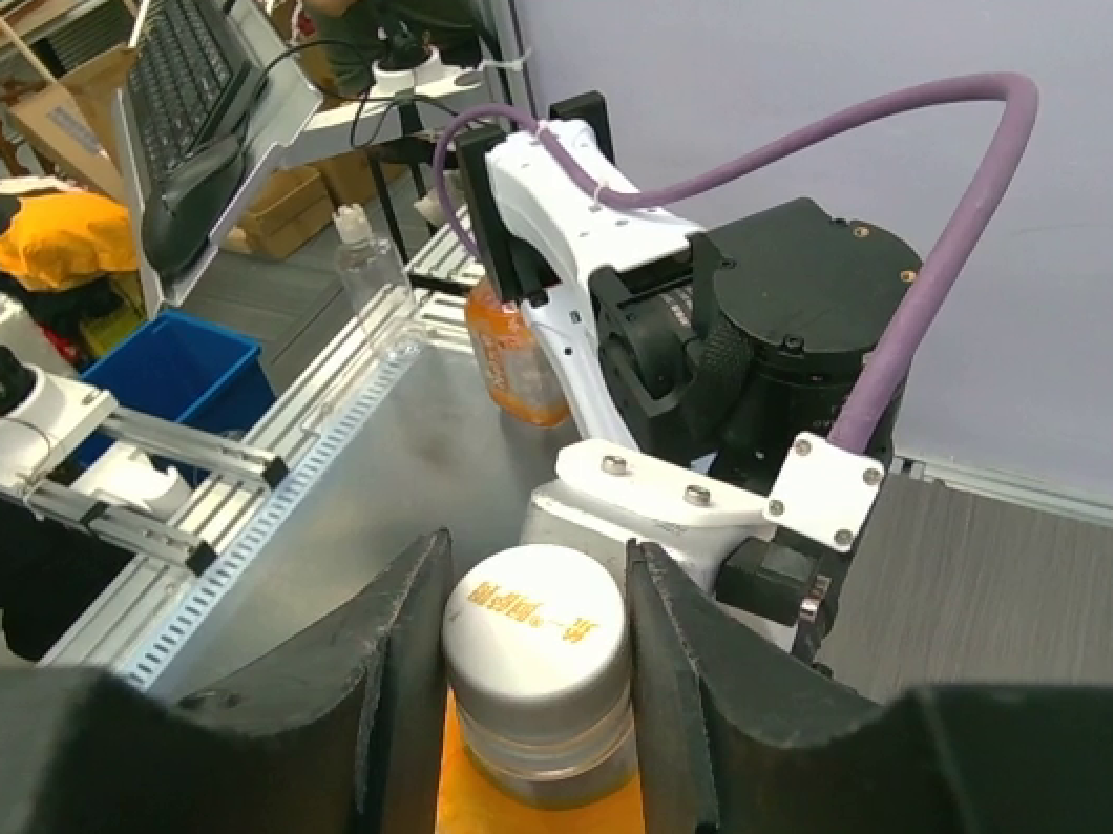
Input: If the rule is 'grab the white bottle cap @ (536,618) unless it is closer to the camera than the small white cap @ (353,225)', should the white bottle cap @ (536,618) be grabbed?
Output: no
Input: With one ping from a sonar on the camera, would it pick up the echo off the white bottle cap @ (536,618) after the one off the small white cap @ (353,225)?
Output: no
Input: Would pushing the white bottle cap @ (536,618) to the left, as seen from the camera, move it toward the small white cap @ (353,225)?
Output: yes
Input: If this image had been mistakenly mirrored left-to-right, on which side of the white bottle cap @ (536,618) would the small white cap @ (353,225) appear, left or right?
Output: right
